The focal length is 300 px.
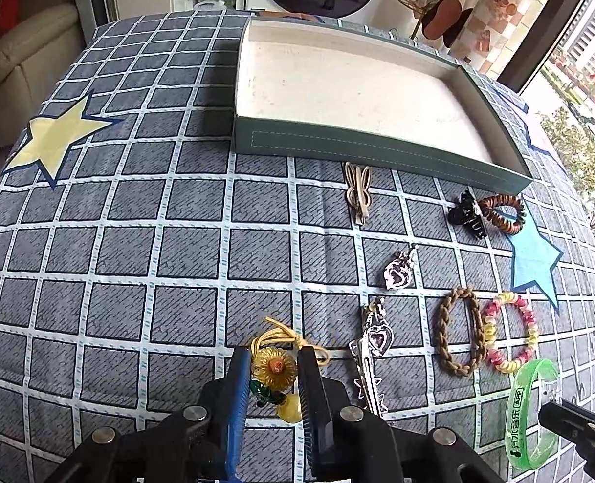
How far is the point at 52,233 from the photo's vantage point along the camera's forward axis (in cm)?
16.3

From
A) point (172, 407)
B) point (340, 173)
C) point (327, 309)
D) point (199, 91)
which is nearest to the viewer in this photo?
point (172, 407)

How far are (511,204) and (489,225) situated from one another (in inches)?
1.44

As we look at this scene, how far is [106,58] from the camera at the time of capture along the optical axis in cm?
26.8

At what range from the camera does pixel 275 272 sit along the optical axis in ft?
0.589

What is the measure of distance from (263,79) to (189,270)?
0.204m

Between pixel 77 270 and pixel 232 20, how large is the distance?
385 mm

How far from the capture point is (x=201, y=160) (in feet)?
0.688

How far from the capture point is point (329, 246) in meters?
0.194

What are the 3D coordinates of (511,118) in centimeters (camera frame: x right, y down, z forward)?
(34.8, -21.0, 37.0)

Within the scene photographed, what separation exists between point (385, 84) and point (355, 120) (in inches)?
3.85

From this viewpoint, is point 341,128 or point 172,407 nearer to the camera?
point 172,407

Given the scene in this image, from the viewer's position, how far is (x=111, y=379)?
0.433 ft

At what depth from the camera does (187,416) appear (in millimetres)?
65

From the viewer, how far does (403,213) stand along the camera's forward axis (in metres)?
0.220

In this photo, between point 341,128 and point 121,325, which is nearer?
point 121,325

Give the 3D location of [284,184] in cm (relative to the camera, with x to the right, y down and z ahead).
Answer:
(-0.9, -4.0, 21.1)

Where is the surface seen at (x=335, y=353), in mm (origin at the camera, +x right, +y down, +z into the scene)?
(22, 63, 163)

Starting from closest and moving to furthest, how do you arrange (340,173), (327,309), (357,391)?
(357,391) < (327,309) < (340,173)

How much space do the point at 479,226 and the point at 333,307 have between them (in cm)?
15.2

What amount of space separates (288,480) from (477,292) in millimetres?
187

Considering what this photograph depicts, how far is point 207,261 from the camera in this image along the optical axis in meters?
0.174

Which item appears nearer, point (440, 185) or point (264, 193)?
point (264, 193)
